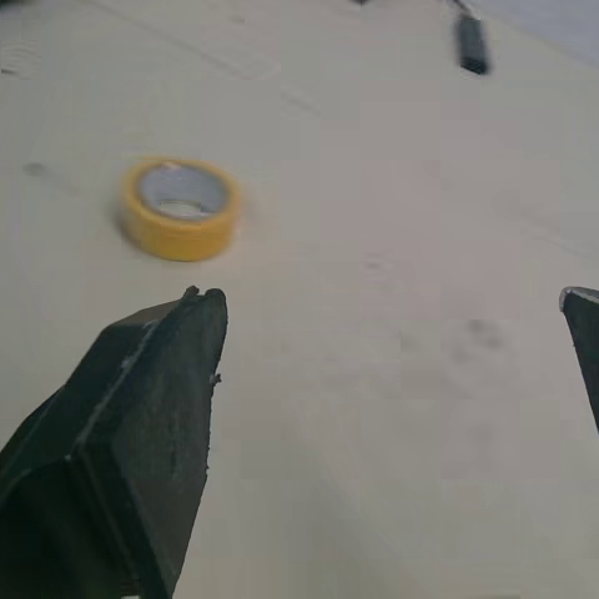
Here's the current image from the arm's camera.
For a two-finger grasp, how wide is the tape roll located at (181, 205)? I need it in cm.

4.7 cm.

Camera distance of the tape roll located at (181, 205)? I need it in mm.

224 mm.

